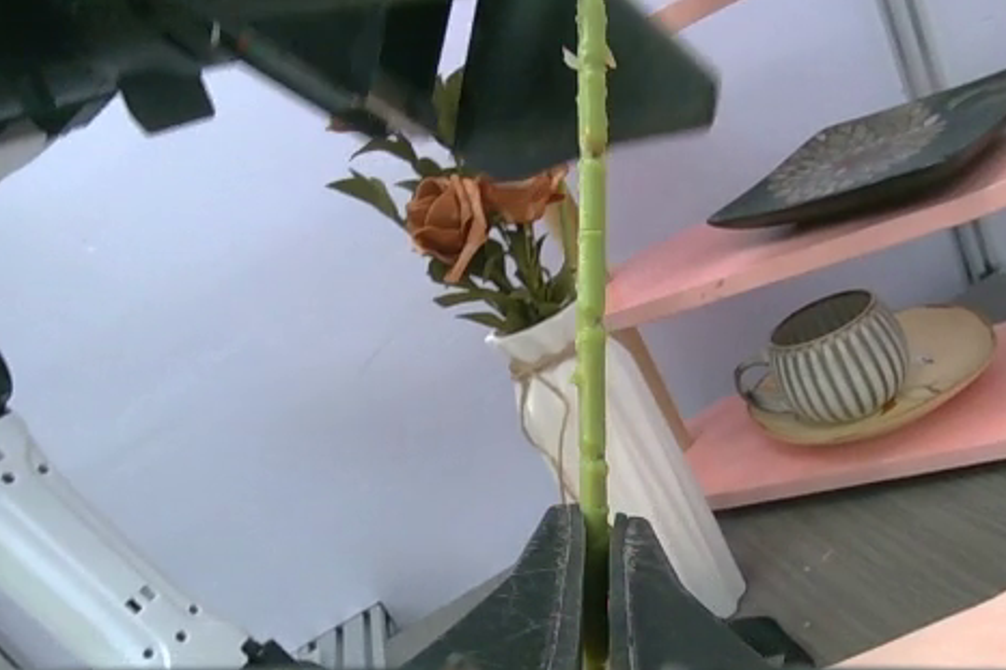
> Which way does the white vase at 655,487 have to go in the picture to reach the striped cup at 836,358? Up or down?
up
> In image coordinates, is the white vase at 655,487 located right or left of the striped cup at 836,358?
left
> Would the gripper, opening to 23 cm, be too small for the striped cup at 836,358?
no
